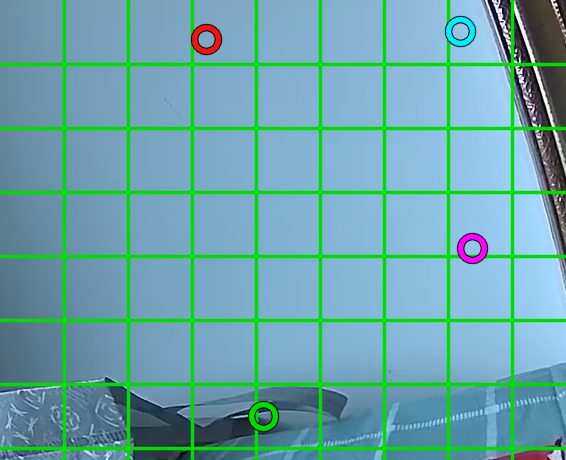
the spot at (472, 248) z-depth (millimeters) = 703
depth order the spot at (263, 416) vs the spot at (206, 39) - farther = spot at (206, 39)
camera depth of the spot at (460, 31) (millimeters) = 692
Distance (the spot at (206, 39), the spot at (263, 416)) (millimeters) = 479
